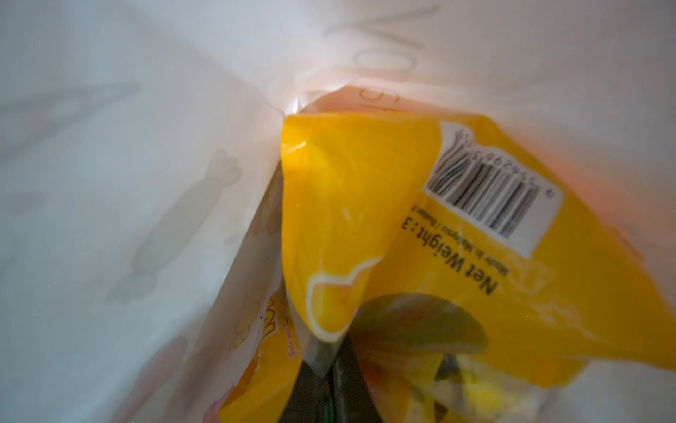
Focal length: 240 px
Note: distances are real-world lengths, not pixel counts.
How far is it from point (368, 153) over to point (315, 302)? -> I get 48 millimeters.
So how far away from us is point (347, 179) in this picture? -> Around 73 millimeters.
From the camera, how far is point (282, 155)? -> That's 81 millimeters.
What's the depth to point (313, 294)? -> Estimated at 77 millimeters.
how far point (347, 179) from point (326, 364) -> It's about 54 millimeters.
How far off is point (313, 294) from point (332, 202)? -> ~29 millimeters
